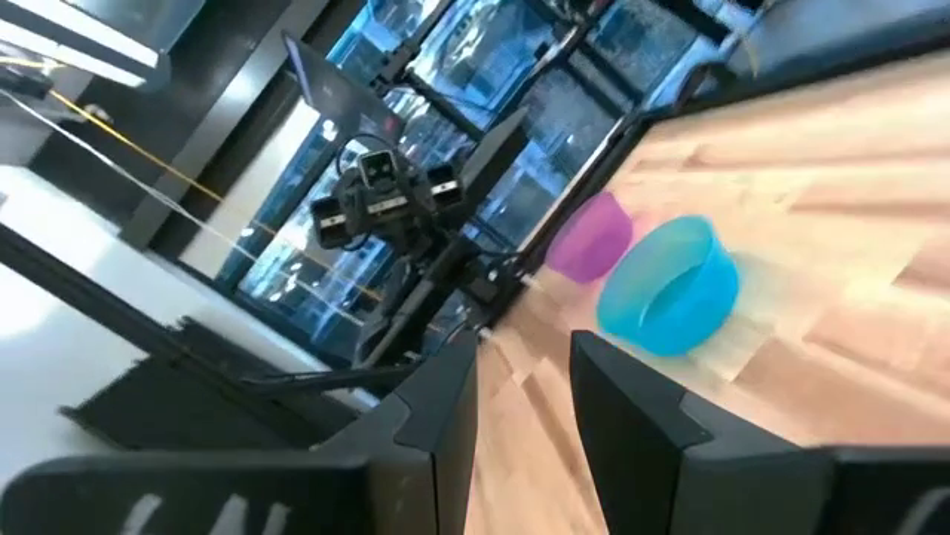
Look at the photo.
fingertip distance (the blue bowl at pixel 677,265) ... 36.2cm.
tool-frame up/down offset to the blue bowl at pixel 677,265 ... Down: 9.3cm.
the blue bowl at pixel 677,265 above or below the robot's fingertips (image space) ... Above.
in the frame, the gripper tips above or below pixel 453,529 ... Above.
